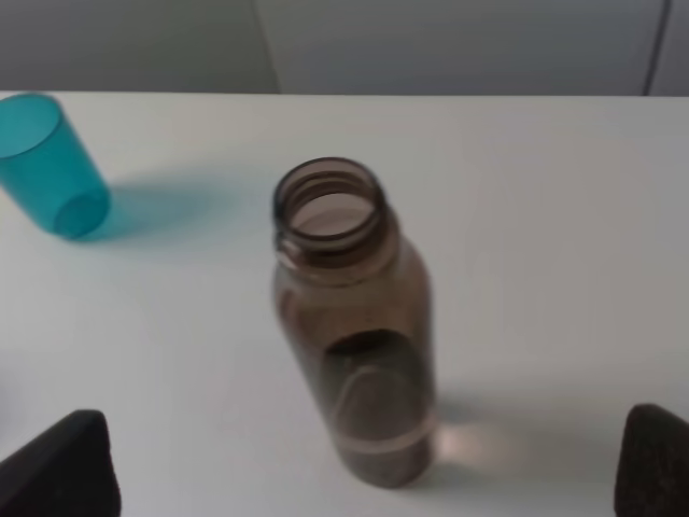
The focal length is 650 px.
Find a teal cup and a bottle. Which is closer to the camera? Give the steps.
Teal cup: pixel (48, 162), depth ≈ 47.2 cm
Bottle: pixel (355, 323), depth ≈ 25.4 cm
Depths: 25.4 < 47.2
Closer: bottle
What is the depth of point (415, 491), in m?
0.389
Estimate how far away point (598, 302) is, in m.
0.450
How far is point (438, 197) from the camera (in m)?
0.517
